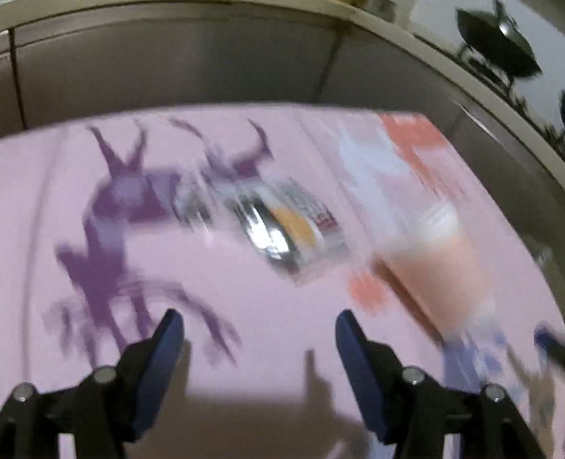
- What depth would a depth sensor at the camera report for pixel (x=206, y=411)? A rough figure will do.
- 13 centimeters
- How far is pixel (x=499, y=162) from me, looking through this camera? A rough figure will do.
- 55 centimeters
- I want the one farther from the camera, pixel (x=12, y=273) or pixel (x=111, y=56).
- Pixel (x=111, y=56)
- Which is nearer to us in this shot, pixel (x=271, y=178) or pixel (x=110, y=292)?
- Pixel (x=110, y=292)
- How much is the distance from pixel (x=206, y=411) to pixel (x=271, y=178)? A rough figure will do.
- 18 centimeters
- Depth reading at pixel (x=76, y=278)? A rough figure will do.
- 15 centimeters
